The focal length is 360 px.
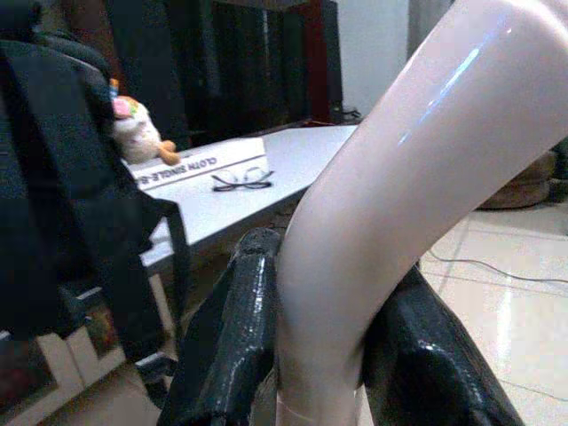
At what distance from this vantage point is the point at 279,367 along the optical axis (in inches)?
2.91

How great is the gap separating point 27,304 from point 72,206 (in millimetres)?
84

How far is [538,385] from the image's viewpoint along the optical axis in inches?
36.83

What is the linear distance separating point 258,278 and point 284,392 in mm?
31

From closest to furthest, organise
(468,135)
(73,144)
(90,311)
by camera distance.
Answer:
(468,135) → (73,144) → (90,311)

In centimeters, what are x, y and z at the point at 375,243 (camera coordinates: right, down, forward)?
(1.6, 0.6, 6.1)

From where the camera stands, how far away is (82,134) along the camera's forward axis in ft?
0.979

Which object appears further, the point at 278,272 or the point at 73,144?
the point at 73,144

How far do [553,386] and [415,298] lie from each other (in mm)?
1188

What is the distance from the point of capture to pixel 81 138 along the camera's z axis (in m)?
0.297

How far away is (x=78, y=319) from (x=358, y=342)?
13.91 inches

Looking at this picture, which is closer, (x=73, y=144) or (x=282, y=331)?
(x=282, y=331)

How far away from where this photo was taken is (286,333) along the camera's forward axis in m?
0.072

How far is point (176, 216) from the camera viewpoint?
1.604 feet

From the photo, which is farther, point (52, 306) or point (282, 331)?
point (52, 306)

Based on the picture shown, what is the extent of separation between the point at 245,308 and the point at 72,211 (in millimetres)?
291

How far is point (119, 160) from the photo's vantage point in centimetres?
44.4

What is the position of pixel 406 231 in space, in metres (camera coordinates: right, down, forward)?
(0.021, 0.004, 0.061)

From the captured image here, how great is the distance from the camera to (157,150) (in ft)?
1.667

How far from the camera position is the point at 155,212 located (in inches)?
18.94

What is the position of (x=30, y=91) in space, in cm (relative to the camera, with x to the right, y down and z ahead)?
(-18.8, -8.8, 26.9)

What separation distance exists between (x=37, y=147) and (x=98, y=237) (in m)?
0.085

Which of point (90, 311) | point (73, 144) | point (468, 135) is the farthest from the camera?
point (90, 311)
